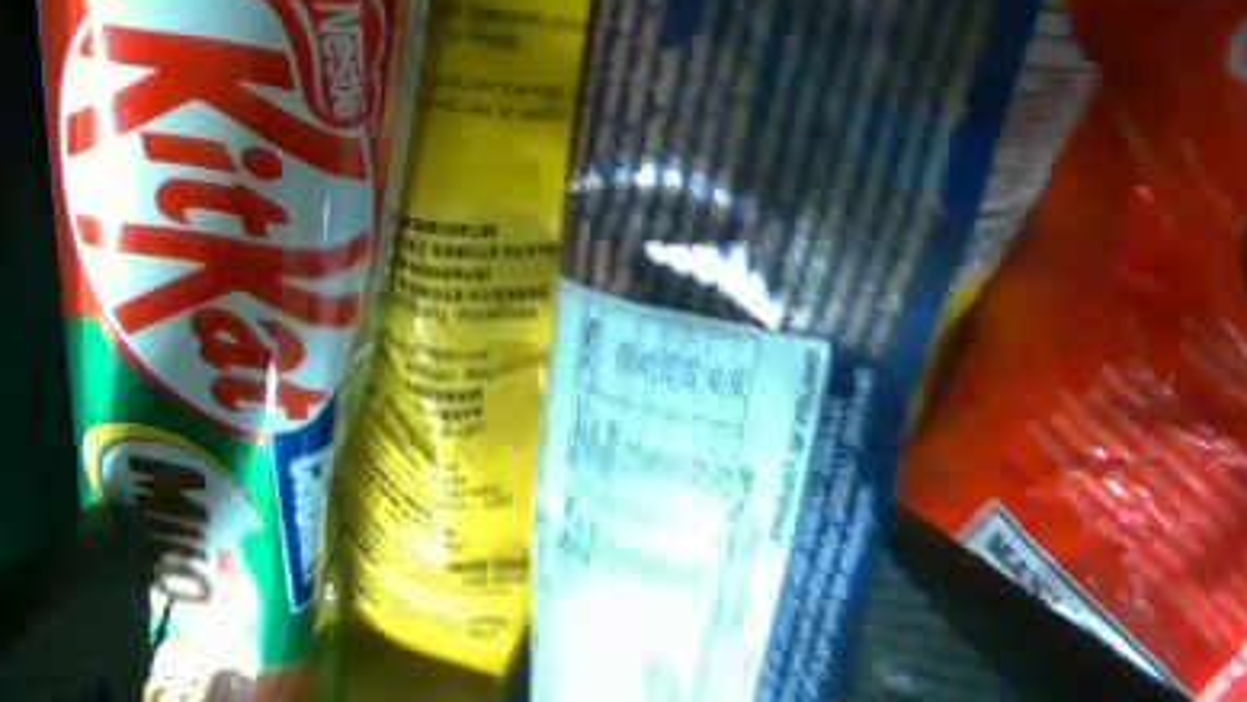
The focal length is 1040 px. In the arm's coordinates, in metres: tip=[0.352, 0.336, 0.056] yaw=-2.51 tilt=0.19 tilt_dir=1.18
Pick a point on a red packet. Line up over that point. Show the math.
Red packet: pixel (1197, 424)
Spot straight below the gripper: (493, 497)
Gap right in the picture ≈ 0.064 m
Gap up in the picture ≈ 0.011 m
Picture right, in the arm's axes = (cos(yaw), sin(yaw)) = (cos(-2.51), sin(-2.51)) = (-0.807, -0.590)
Picture up, in the arm's axes = (-sin(yaw), cos(yaw)) = (0.590, -0.807)
Move = gap right × picture right + gap up × picture up = 0.064 × (-0.807, -0.590) + 0.011 × (0.590, -0.807) = (-0.045, -0.047) m
New position = tip + move = (0.352, 0.336) + (-0.045, -0.047) = (0.307, 0.289) m
Length of the move = √((-0.045)² + (-0.047)²) = 0.065 m
Lined up to begin with (within 0.02 m)? 0.065 ≥ 0.02, so no
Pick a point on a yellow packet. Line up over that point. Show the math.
Yellow packet: pixel (463, 347)
Spot straight below the gripper: (493, 497)
Gap right in the picture ≈ -0.003 m
Gap up in the picture ≈ 0.017 m
Picture right, in the arm's axes = (cos(yaw), sin(yaw)) = (cos(-2.51), sin(-2.51)) = (-0.807, -0.590)
Picture up, in the arm's axes = (-sin(yaw), cos(yaw)) = (0.590, -0.807)
Move = gap right × picture right + gap up × picture up = -0.003 × (-0.807, -0.590) + 0.017 × (0.590, -0.807) = (0.012, -0.012) m
New position = tip + move = (0.352, 0.336) + (0.012, -0.012) = (0.364, 0.324) m
Length of the move = √(0.012² + (-0.012)²) = 0.017 m
Lined up to begin with (within 0.02 m)? 0.017 < 0.02, so yes
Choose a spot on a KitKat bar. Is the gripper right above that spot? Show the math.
KitKat bar: pixel (216, 219)
Spot straight below the gripper: (493, 497)
Gap right in the picture ≈ -0.019 m
Gap up in the picture ≈ 0.036 m
Picture right, in the arm's axes = (cos(yaw), sin(yaw)) = (cos(-2.51), sin(-2.51)) = (-0.807, -0.590)
Picture up, in the arm's axes = (-sin(yaw), cos(yaw)) = (0.590, -0.807)
Move = gap right × picture right + gap up × picture up = -0.019 × (-0.807, -0.590) + 0.036 × (0.590, -0.807) = (0.037, -0.018) m
New position = tip + move = (0.352, 0.336) + (0.037, -0.018) = (0.389, 0.318) m
Length of the move = √(0.037² + (-0.018)²) = 0.041 m
Lined up (within 0.02 m)? 0.041 ≥ 0.02, so no
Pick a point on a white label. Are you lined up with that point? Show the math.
White label: pixel (722, 440)
Spot straight below the gripper: (493, 497)
Gap right in the picture ≈ 0.020 m
Gap up in the picture ≈ 0.020 m
Picture right, in the arm's axes = (cos(yaw), sin(yaw)) = (cos(-2.51), sin(-2.51)) = (-0.807, -0.590)
Picture up, in the arm's axes = (-sin(yaw), cos(yaw)) = (0.590, -0.807)
Move = gap right × picture right + gap up × picture up = 0.020 × (-0.807, -0.590) + 0.020 × (0.590, -0.807) = (-0.004, -0.028) m
New position = tip + move = (0.352, 0.336) + (-0.004, -0.028) = (0.348, 0.308) m
Length of the move = √((-0.004)² + (-0.028)²) = 0.028 m
Lined up (within 0.02 m)? 0.028 ≥ 0.02, so no
